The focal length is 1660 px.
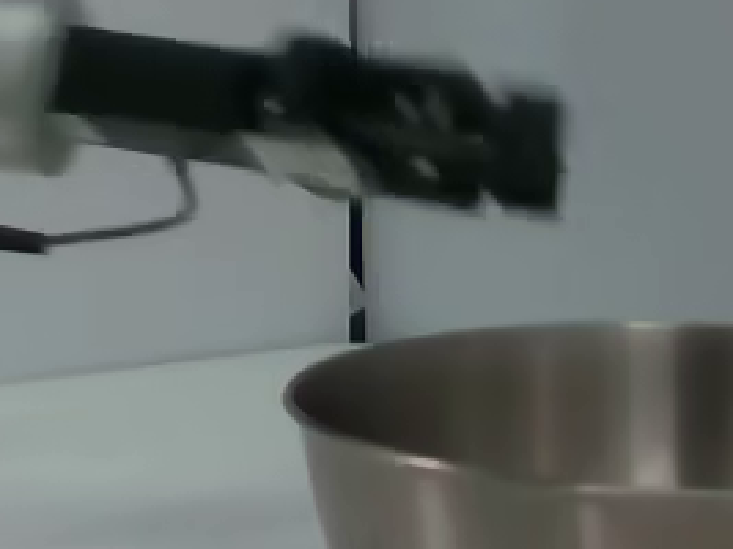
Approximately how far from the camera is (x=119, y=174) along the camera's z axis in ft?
3.071

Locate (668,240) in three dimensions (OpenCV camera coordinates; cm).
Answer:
(14.9, -1.7, 83.3)

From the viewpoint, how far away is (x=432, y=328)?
3.283 ft

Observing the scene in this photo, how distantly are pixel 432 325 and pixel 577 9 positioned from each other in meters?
0.222

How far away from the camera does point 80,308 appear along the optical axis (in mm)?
931

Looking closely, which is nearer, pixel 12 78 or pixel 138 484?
pixel 12 78

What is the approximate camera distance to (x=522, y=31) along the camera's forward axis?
35.87 inches

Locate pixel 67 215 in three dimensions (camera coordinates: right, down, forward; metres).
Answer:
(-0.166, -0.033, 0.918)

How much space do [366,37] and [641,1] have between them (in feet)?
0.778

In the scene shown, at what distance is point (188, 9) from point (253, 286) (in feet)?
0.557

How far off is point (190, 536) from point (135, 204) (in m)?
0.372

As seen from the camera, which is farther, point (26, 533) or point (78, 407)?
point (78, 407)

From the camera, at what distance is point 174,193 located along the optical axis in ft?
3.144

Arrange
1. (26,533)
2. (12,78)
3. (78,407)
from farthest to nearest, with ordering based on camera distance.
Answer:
1. (78,407)
2. (26,533)
3. (12,78)

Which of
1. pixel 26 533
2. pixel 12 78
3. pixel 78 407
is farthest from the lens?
pixel 78 407

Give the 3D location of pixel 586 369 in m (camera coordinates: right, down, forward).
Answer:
(0.065, 0.028, 0.493)

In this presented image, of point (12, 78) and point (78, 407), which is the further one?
point (78, 407)

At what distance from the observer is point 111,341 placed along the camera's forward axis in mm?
943

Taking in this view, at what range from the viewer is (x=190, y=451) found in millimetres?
741

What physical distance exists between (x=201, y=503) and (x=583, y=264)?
1.009 ft

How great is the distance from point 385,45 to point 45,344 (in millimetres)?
278

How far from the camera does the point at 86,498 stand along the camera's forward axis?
2.163 feet

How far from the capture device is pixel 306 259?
102.1 cm
